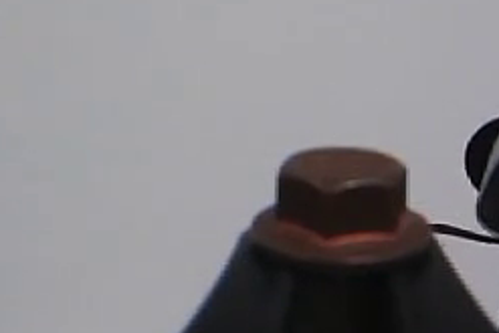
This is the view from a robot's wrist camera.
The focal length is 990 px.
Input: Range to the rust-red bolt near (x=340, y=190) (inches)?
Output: 4.1
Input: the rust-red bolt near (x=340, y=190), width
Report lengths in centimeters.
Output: 1.4
